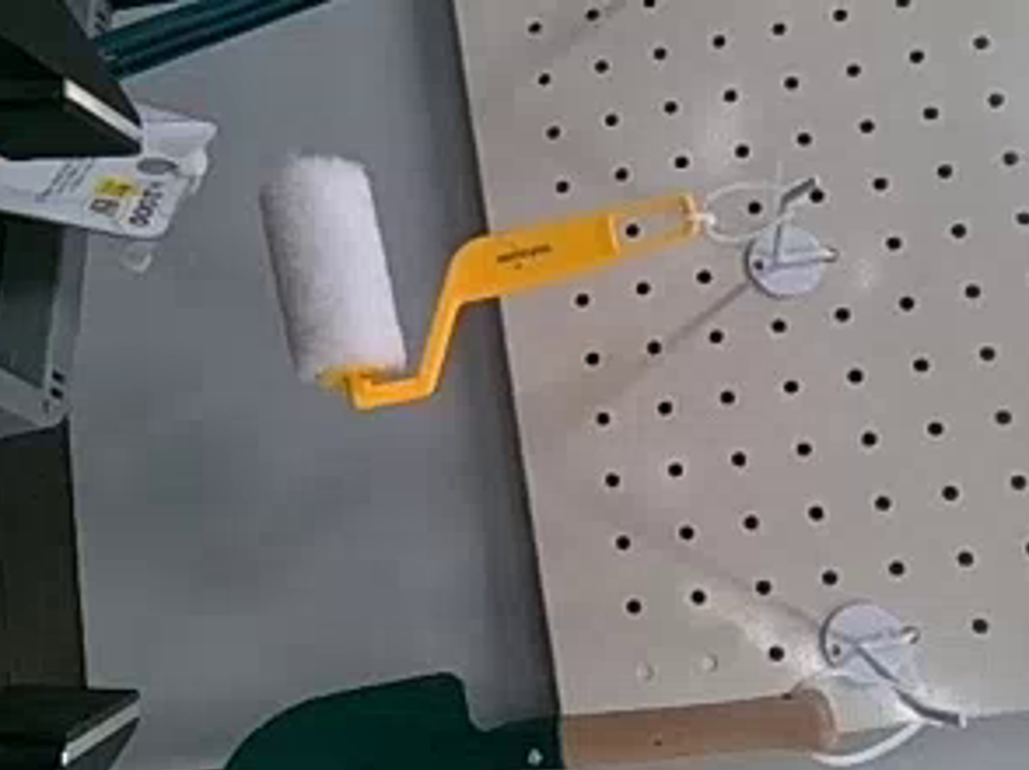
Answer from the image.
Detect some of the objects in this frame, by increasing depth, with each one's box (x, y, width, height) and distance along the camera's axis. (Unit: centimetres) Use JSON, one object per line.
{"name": "yellow paint roller", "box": [262, 158, 438, 252], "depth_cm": 26.6}
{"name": "white hook", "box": [693, 178, 147, 120], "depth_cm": 35.0}

